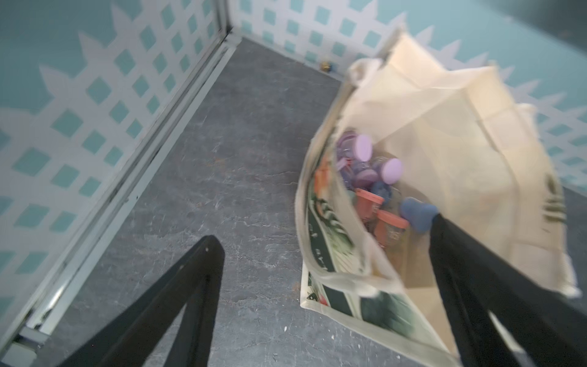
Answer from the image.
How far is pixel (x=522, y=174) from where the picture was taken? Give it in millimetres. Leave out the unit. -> 222
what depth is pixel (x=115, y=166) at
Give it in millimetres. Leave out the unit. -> 389
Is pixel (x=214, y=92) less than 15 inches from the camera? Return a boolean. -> False
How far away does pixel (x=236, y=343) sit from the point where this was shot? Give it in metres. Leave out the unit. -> 0.296
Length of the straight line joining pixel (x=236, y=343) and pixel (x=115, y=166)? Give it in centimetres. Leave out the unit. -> 36.6
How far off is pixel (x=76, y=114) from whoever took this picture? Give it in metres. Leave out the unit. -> 0.287
